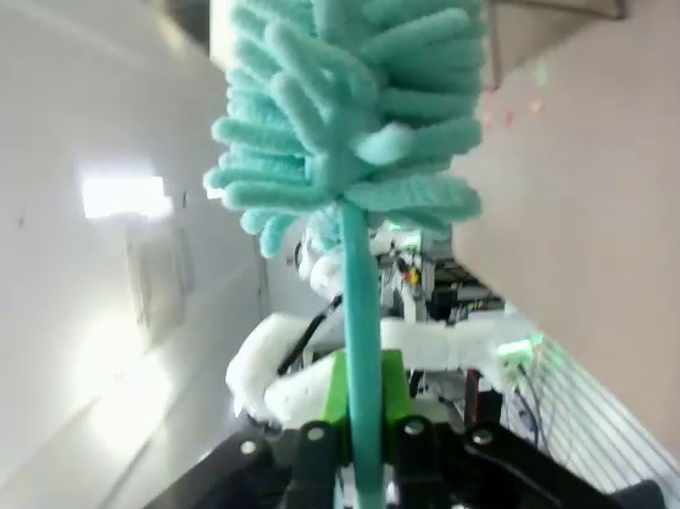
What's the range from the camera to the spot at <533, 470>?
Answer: 8.3cm
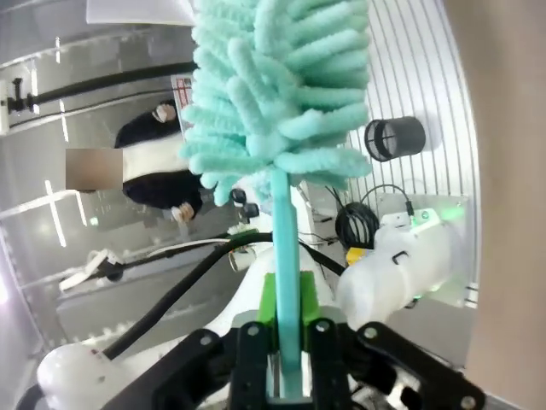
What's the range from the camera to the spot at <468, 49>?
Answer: 28.3cm
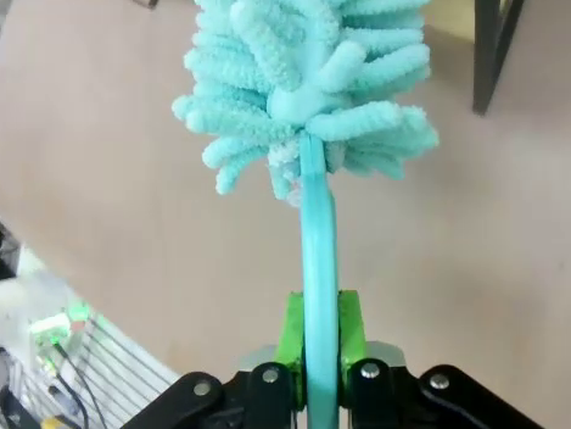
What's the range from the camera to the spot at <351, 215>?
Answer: 37.8cm
